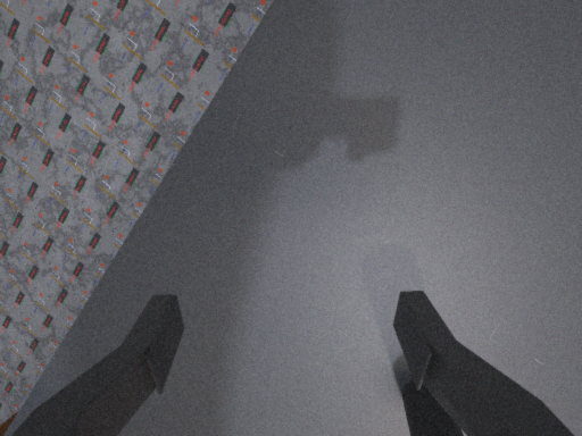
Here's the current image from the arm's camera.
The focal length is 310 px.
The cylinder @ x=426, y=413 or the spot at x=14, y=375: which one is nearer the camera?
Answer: The cylinder @ x=426, y=413
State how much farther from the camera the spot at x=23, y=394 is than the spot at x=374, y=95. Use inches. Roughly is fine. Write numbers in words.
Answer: Fifty-one inches
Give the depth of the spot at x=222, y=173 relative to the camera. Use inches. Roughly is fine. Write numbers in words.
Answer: Ten inches
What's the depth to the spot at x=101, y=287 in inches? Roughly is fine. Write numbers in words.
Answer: Twelve inches
